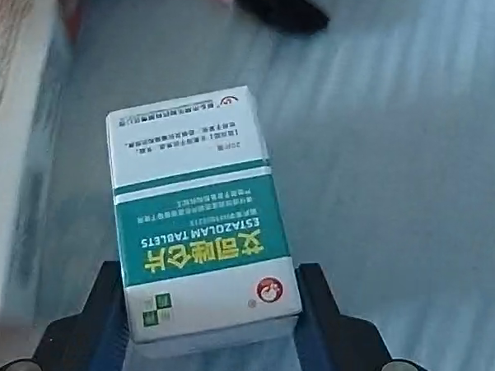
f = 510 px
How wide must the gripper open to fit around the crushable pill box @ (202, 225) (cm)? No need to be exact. Something like 4 centimeters.
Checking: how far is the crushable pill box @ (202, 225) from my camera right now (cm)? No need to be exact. That's 11 centimeters.
